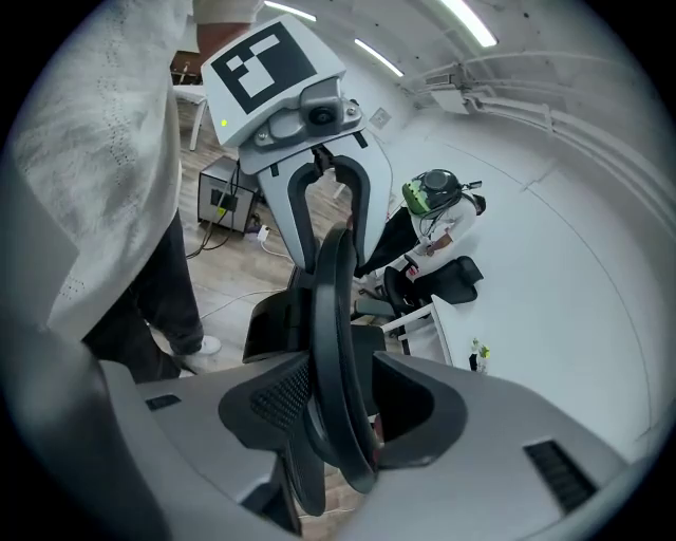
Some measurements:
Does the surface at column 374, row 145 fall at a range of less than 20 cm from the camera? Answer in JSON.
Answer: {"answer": true}
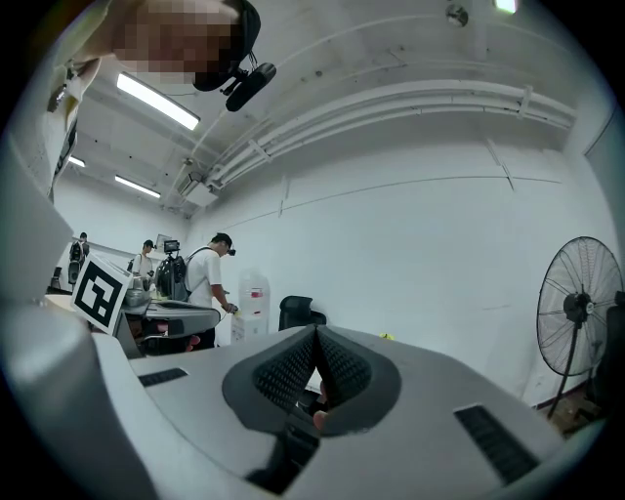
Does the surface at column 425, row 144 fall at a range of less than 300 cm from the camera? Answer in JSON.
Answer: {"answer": true}
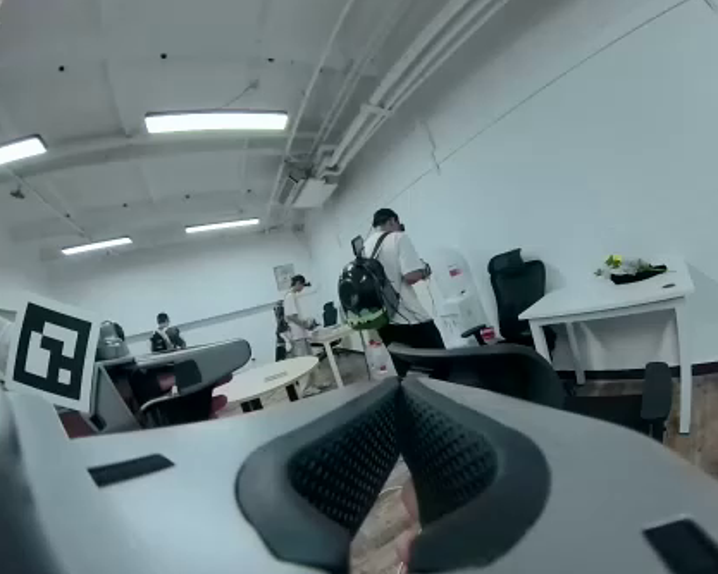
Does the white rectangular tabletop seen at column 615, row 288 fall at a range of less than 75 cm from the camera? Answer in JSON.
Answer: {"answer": false}
